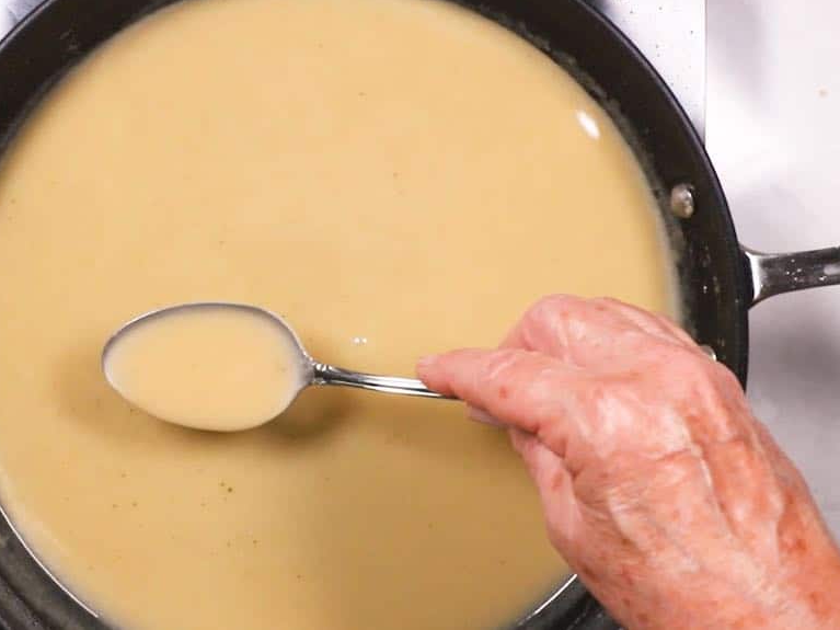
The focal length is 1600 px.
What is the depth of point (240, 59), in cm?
60.5
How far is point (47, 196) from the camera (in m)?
0.604
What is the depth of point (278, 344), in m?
0.571
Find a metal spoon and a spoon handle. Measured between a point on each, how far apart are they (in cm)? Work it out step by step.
Metal spoon: at (298, 351), depth ≈ 57.0 cm
Spoon handle: at (371, 381), depth ≈ 54.9 cm
Difference in the image plane ≈ 2.7 cm
Depth difference = 57.0 - 54.9 = 2.1 cm
Distance = √(difference in the image plane² + depth difference²) = √(2.7² + 2.1²) = 3.4 cm
